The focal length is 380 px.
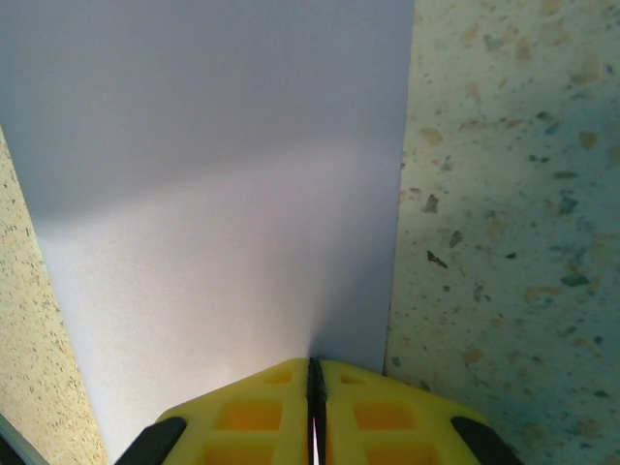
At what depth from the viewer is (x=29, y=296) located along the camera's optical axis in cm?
18.9

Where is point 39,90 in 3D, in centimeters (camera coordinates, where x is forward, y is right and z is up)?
(12.6, -9.1, 4.9)

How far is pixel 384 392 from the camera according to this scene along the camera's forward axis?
2.81 inches

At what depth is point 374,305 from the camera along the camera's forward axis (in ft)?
0.256

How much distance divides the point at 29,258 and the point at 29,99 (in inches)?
3.12

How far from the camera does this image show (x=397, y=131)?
0.214ft

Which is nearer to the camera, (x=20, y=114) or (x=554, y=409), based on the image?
(x=554, y=409)

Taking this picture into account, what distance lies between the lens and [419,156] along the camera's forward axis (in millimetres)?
65

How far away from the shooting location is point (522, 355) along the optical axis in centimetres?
6.5

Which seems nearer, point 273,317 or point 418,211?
point 418,211

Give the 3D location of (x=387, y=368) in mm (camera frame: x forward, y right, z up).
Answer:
(81, 16, -28)

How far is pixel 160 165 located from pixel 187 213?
0.015 m

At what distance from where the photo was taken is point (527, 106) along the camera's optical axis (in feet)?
0.177

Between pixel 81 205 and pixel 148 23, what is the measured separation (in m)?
0.073

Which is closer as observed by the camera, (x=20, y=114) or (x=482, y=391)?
(x=482, y=391)

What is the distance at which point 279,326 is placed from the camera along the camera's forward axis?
94mm

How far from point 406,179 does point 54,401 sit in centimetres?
24.6
